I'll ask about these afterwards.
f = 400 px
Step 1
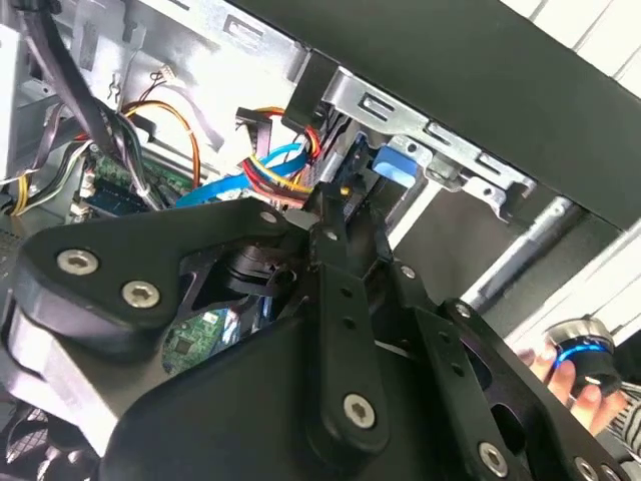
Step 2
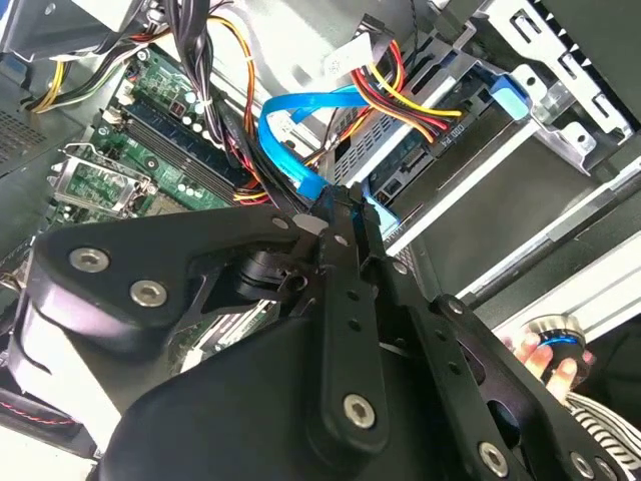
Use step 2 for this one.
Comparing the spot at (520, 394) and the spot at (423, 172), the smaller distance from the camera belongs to the spot at (520, 394).
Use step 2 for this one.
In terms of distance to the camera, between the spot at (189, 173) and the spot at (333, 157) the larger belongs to the spot at (189, 173).
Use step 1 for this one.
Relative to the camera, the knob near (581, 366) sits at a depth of 15in.
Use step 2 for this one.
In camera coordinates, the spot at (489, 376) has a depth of 4in.
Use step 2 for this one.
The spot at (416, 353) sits 4in from the camera.
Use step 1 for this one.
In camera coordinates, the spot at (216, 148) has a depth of 12in.
